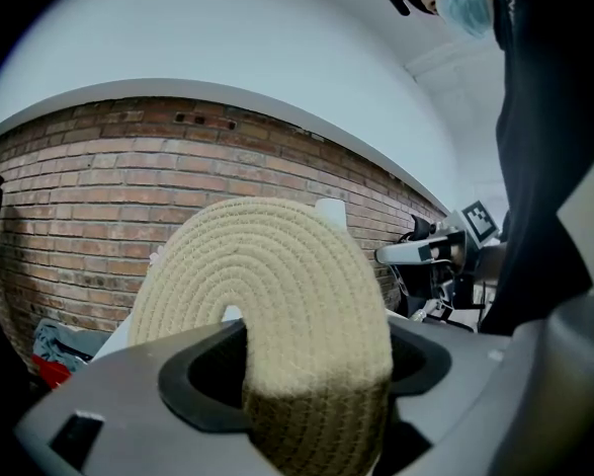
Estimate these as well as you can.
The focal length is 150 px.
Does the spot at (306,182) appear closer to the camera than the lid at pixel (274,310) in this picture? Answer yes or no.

no

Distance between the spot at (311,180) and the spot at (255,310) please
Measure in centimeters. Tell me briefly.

As the crow flies, the spot at (311,180) to the spot at (255,310) is 64.0 cm.

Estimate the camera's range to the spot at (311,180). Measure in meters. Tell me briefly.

The camera sees the spot at (311,180) at a depth of 0.650 m.

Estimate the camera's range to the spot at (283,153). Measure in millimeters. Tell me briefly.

The spot at (283,153) sits 587 mm from the camera.

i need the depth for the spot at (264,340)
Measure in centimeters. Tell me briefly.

The range from the camera to the spot at (264,340) is 8.3 cm.

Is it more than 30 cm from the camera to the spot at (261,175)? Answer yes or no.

yes

